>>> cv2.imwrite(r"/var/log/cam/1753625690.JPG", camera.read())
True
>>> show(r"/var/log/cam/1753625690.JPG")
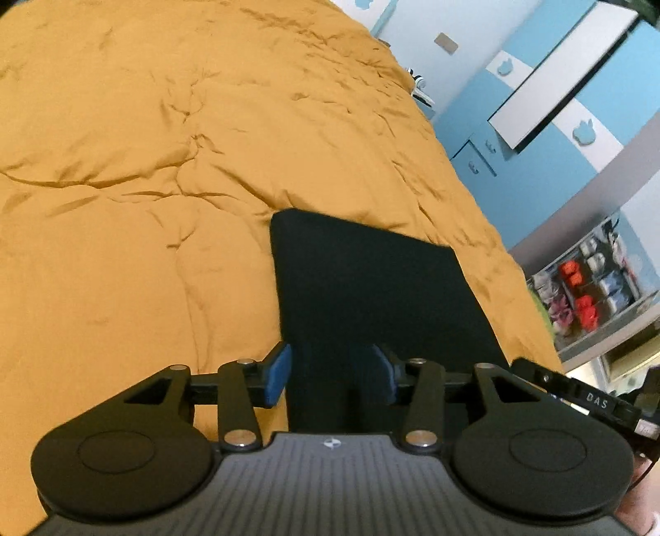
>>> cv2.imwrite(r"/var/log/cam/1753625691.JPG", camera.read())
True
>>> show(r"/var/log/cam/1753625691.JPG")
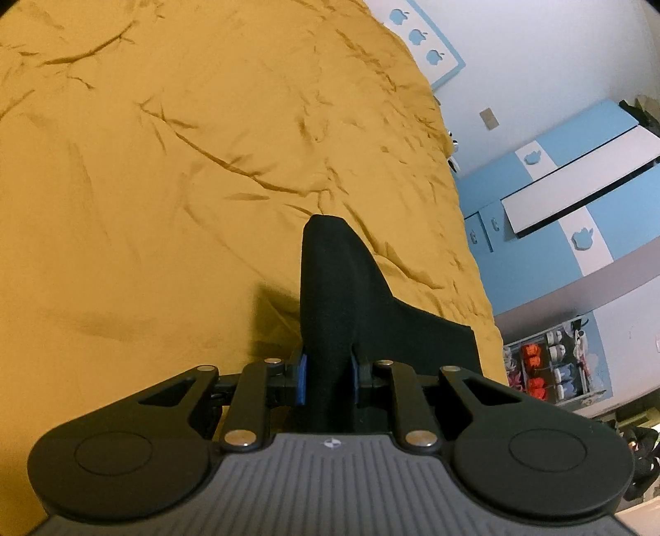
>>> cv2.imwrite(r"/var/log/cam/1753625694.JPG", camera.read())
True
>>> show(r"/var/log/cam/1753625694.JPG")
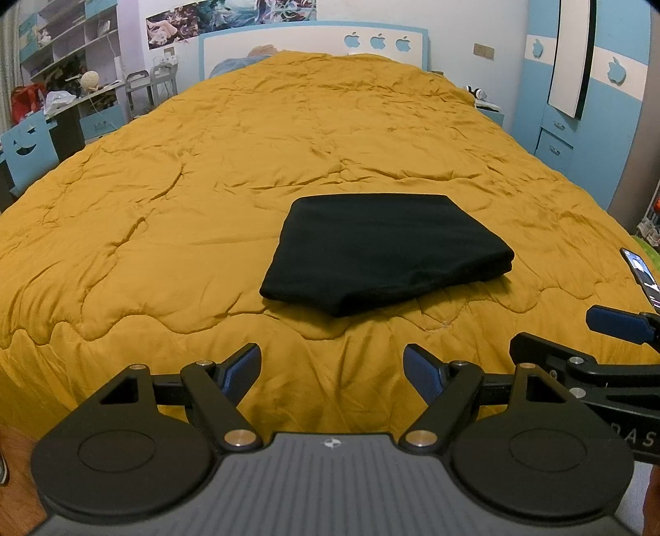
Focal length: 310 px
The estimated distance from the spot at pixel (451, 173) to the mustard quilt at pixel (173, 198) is 51.8 cm.
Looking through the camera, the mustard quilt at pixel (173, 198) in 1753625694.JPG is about 46.3 cm away.
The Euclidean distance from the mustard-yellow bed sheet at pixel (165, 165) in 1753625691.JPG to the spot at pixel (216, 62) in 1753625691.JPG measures 23.3 cm.
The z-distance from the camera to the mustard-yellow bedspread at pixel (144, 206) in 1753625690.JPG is 21.1 cm.
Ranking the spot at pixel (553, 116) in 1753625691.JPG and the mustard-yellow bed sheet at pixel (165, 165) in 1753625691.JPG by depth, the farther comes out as the spot at pixel (553, 116) in 1753625691.JPG.
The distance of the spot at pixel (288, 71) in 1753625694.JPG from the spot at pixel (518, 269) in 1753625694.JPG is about 166.4 cm.
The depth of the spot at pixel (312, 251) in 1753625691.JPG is 15.6 cm.
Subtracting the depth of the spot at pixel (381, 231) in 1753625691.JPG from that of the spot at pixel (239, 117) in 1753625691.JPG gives -12.2 cm.
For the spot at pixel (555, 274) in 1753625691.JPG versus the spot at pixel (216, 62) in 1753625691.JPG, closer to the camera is the spot at pixel (216, 62) in 1753625691.JPG.
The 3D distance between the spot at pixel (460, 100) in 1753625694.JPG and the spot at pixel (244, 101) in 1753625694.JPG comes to 112.5 cm.
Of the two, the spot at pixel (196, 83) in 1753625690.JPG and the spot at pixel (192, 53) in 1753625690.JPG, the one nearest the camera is the spot at pixel (196, 83) in 1753625690.JPG.
